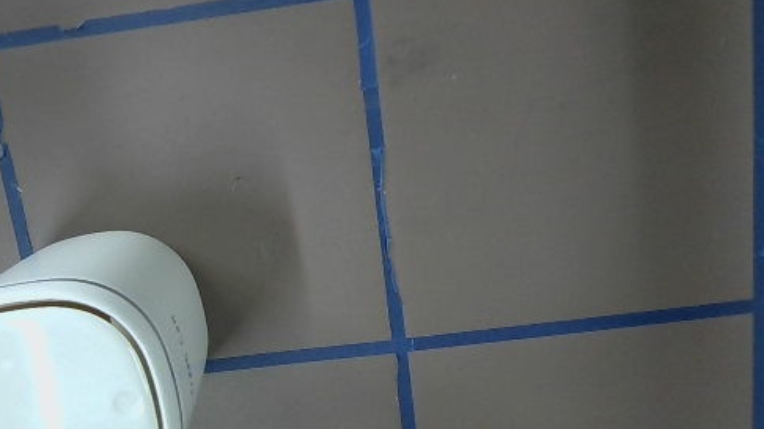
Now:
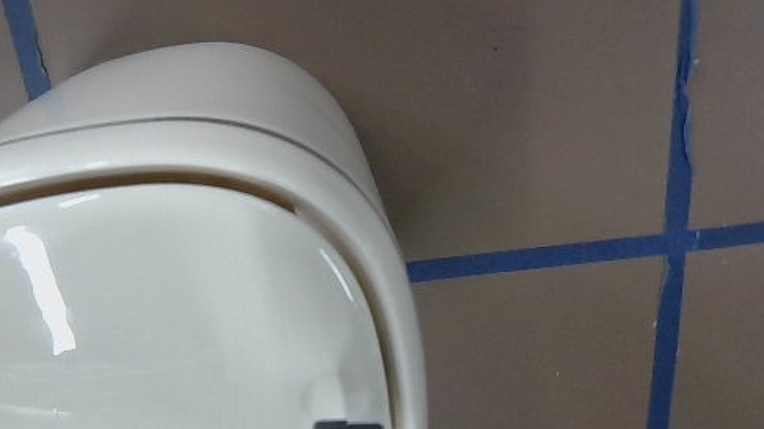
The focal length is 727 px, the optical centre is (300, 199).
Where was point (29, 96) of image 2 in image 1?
[20, 257]
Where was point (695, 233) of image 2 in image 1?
[410, 340]
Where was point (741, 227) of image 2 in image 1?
[438, 336]
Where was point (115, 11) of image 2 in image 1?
[68, 213]
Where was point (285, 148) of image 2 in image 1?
[106, 292]
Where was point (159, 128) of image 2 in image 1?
[54, 284]
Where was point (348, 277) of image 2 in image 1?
[130, 348]
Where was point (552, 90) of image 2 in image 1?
[311, 255]
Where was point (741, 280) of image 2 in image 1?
[446, 370]
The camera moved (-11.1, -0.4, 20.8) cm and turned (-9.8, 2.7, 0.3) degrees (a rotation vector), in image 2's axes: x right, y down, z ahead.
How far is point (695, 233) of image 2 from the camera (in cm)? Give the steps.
Same point in image 1: (410, 340)
Lens distortion: small
With the camera's turn undone = (410, 340) rotated by (9.8, -2.7, -0.3) degrees = (374, 213)
Shift in x = 374 - 695 = -321 px
Pixels from centre = 374 - 300 = 74 px
Depth = (focal length * move right - pixels from centre * move ahead) / shift = (727 * (-11.1) - 74 * 20.8) / (-321) = (-8069.7 - 1539.2) / (-321) = -9608.9 / (-321) = 29.9 cm
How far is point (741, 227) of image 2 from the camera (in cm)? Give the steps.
Same point in image 1: (438, 336)
Lens distortion: small
With the camera's turn undone = (438, 336) rotated by (9.8, -2.7, -0.3) degrees = (401, 209)
Shift in x = 401 - 741 = -340 px
Pixels from centre = 401 - 300 = 101 px
Depth = (focal length * move right - pixels from centre * move ahead) / shift = (727 * (-11.1) - 101 * 20.8) / (-340) = (-8069.7 - 2100.8) / (-340) = -10170.5 / (-340) = 29.9 cm
